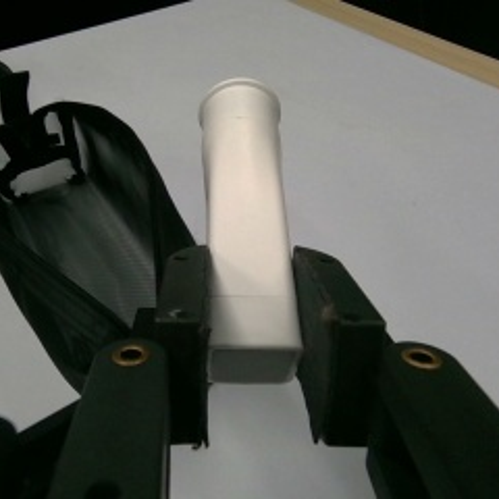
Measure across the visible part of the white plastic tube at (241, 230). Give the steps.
Real size ~ 1.9 cm
Edge pixels: (208, 232), (285, 229)
Size in the image = sqrt((285 - 208)**2 + (232 - 229)**2) = 77 px
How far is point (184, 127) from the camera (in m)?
0.378
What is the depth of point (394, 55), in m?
0.452
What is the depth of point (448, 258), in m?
0.262
